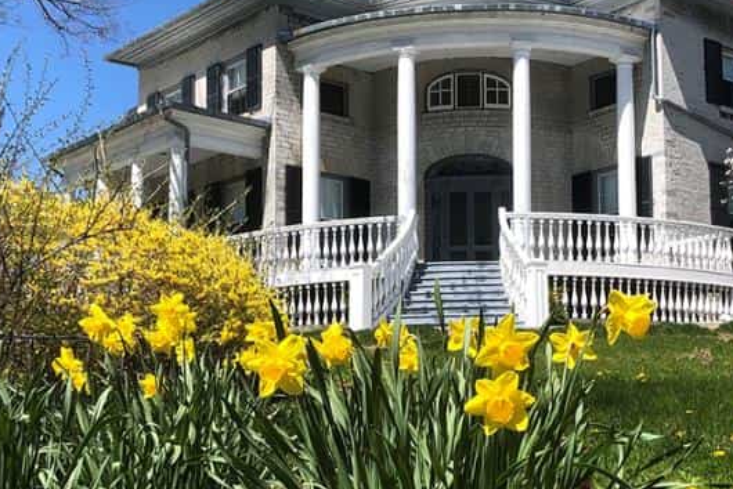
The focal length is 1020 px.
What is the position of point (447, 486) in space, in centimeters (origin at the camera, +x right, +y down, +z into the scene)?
(19, 56, 230)

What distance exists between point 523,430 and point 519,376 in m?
0.25

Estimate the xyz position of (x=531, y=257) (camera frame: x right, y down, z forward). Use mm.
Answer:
(2673, 211, 16296)

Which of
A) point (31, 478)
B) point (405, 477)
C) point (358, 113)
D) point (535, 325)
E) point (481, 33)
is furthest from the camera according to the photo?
point (358, 113)

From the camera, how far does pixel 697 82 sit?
20113mm

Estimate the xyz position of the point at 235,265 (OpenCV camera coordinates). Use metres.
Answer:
(-1.25, 0.21, 9.94)

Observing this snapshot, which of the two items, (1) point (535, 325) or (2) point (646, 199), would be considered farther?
(2) point (646, 199)

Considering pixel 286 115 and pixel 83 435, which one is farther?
pixel 286 115

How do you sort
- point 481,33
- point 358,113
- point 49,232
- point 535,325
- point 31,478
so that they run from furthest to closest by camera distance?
point 358,113 > point 481,33 > point 535,325 > point 49,232 > point 31,478

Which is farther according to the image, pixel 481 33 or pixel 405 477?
pixel 481 33

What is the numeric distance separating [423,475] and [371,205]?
19383 mm

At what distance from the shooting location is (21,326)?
628 cm

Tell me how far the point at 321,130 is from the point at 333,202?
149cm

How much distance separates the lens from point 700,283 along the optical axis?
1731cm

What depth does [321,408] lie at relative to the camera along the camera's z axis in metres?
2.53

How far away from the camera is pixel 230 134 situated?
20717 millimetres

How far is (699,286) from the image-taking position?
57.1 feet

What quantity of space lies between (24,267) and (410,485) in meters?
4.52

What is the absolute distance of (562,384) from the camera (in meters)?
2.52

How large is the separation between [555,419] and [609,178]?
61.6ft

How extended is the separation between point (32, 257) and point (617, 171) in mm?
14445

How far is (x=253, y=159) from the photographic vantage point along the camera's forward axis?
2176 centimetres

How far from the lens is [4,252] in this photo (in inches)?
242
